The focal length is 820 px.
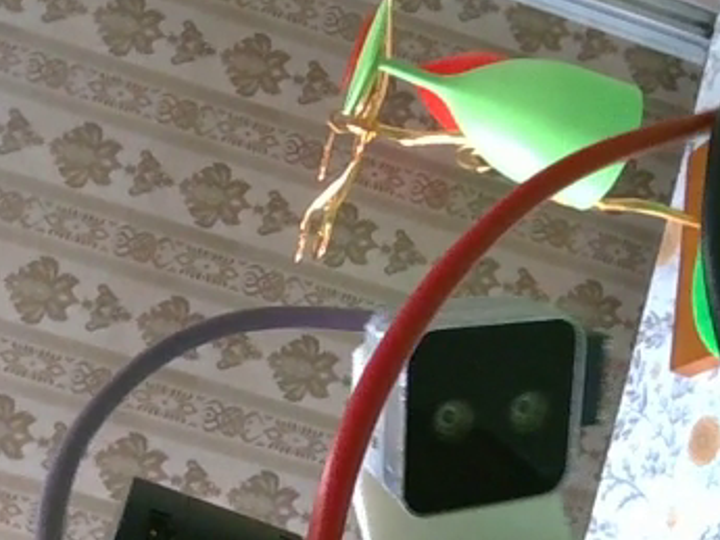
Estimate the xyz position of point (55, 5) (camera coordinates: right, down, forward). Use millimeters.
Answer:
(-307, -267, 806)

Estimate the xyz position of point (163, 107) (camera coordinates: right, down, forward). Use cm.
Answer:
(-19.9, -16.4, 81.6)

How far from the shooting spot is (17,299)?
0.775m

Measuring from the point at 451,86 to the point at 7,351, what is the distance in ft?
1.683

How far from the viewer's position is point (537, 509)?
18.2 centimetres

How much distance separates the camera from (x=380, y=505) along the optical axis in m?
0.181

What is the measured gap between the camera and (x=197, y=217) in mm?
812

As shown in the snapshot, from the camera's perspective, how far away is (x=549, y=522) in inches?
7.25

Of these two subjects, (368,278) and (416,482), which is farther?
(368,278)

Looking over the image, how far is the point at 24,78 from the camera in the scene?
2.609 feet

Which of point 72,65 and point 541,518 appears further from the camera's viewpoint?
point 72,65

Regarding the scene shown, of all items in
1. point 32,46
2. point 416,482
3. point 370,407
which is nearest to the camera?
point 370,407

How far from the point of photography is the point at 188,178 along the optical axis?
2.671 feet

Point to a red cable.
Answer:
[464,267]

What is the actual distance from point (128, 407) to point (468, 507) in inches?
26.09

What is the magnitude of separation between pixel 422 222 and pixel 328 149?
0.401 ft

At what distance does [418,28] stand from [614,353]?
39.8 centimetres

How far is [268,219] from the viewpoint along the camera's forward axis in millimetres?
824
